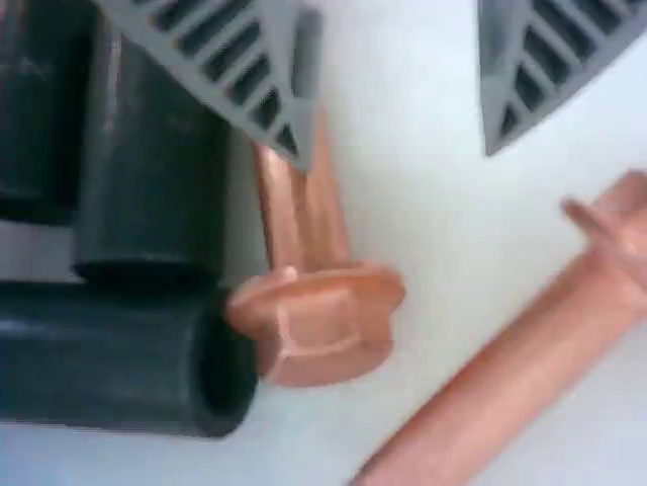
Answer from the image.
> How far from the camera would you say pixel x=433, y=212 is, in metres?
0.135 m.
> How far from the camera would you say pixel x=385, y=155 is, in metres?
0.131 m.
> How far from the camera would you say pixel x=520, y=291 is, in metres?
0.148 m.
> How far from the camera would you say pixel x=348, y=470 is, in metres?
0.154 m.
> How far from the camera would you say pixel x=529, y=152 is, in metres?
0.135 m.
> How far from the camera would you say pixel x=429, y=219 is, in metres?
0.135 m.
